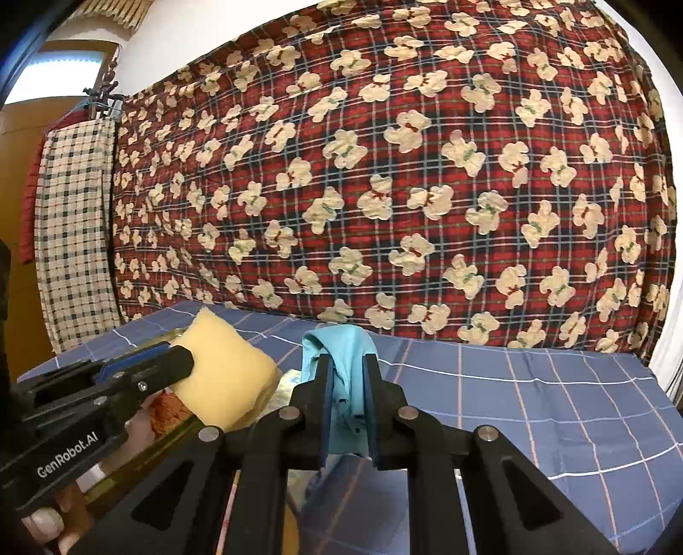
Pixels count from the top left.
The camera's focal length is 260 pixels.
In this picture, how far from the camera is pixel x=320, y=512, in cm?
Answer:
15.4 cm
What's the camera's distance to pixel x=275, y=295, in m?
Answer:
0.536 m
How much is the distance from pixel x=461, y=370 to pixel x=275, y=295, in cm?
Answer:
38.3 cm
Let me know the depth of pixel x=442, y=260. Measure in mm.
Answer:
408 mm
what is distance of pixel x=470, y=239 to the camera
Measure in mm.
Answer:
384 mm
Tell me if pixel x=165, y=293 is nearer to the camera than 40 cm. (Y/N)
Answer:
N
